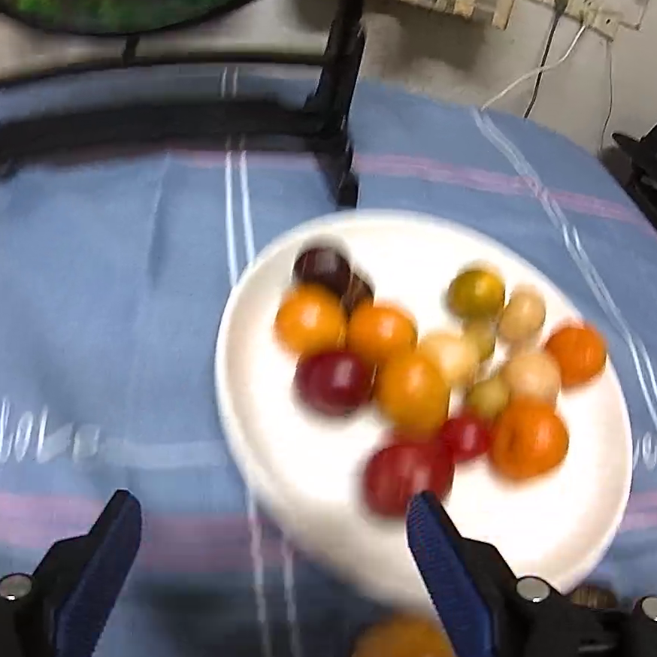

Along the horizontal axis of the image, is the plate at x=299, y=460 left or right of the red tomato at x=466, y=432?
left
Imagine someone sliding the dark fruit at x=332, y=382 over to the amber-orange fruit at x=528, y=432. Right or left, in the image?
right
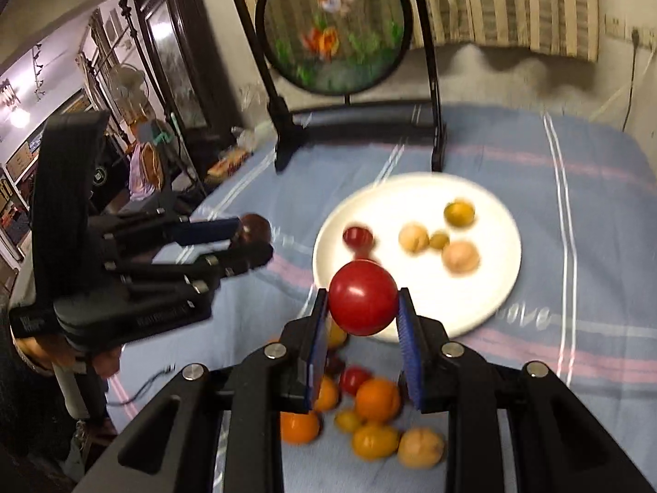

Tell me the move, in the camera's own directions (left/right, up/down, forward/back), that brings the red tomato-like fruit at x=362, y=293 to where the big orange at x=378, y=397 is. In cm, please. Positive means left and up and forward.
-1.2, -12.3, 10.5
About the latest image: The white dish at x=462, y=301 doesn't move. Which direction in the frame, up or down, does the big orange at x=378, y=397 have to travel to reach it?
up
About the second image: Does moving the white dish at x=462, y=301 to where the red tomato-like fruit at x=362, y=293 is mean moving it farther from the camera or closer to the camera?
closer
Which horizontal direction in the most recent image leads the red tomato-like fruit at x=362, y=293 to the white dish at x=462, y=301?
right
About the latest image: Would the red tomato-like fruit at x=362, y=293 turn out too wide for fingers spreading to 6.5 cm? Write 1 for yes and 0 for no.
0
